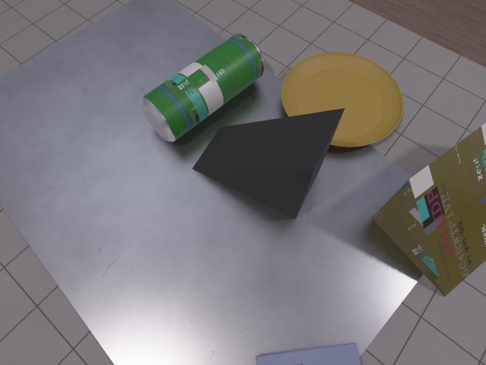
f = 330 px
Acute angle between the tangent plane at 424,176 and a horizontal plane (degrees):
43
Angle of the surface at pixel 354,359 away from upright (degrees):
90
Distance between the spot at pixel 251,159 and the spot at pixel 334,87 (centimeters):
16.5
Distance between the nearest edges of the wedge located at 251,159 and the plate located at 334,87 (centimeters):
2.5
